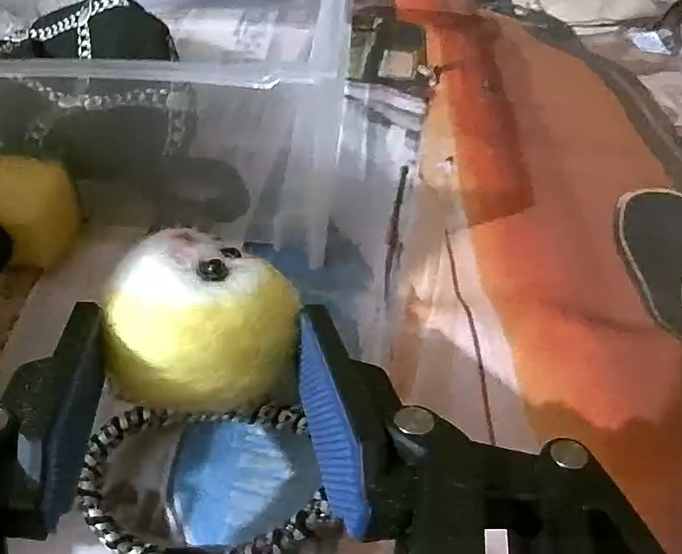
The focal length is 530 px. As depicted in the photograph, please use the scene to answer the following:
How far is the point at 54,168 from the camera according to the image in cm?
14.7

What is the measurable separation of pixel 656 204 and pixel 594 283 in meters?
0.060

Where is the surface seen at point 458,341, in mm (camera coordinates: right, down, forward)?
(36, 20, 158)

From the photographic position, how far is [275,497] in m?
0.126

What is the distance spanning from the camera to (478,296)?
0.171 m

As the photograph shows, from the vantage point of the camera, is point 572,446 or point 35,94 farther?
point 35,94

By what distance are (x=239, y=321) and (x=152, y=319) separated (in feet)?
0.058

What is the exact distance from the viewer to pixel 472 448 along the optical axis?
8.1 cm

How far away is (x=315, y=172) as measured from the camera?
0.143 metres

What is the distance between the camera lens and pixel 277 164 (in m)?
0.142

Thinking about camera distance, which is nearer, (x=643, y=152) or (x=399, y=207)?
(x=399, y=207)

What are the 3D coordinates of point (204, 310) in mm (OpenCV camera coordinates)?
(-27, 7, 105)

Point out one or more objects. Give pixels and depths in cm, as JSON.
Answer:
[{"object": "yellow ball", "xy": [201, 325], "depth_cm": 10.5}]

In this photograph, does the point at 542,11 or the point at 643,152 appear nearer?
the point at 643,152

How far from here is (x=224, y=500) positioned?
125mm

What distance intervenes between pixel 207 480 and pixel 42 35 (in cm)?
20.7

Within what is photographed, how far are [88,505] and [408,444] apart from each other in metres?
0.079

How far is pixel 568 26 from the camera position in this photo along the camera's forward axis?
0.312 m
